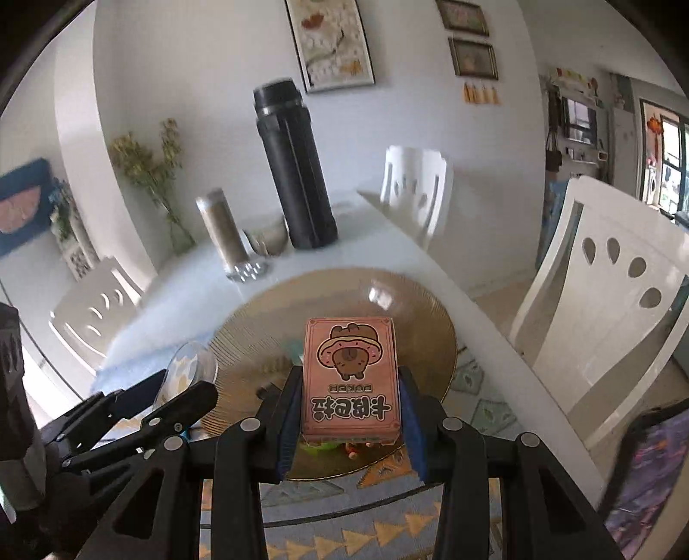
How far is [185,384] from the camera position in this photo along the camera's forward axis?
13.9 centimetres

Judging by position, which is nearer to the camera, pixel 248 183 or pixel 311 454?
pixel 311 454

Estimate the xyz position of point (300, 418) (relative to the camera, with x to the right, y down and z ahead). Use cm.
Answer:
(-1.8, 4.4, 9.6)

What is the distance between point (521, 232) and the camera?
4.091ft

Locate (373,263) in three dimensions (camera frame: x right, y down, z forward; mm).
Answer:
(49, -79, 495)

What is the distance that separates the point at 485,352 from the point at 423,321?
95 millimetres

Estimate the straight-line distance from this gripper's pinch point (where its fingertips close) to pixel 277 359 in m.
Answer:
0.222

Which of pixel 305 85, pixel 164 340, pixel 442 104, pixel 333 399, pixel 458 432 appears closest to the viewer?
pixel 458 432

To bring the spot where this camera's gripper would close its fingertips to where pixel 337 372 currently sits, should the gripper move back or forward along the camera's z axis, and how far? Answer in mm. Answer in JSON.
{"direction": "back", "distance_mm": 21}

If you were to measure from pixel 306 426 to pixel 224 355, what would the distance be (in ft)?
0.765

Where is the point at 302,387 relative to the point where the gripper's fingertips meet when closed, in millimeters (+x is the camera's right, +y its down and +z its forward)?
(-19, -3, -25)

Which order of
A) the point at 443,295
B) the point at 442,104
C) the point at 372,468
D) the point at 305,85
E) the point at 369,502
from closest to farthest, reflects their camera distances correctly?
the point at 369,502
the point at 372,468
the point at 443,295
the point at 305,85
the point at 442,104

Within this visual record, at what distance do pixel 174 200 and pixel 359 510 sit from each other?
1.034m

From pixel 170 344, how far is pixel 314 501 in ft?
1.282

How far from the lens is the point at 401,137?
867mm

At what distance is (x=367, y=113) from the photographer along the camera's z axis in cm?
78.8

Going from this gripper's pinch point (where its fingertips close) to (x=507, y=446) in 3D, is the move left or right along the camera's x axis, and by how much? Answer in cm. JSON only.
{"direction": "right", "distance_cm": 5.1}

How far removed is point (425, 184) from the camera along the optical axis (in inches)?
24.76

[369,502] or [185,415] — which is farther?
[369,502]

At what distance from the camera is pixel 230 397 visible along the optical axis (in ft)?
0.849

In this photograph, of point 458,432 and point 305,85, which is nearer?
point 458,432

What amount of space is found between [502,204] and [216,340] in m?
1.381

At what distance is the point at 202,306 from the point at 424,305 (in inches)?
17.61

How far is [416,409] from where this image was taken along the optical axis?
84mm

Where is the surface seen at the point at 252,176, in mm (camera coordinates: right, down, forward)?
(-336, -458, 820)

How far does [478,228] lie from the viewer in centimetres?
117.8

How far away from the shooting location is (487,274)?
1.369 metres
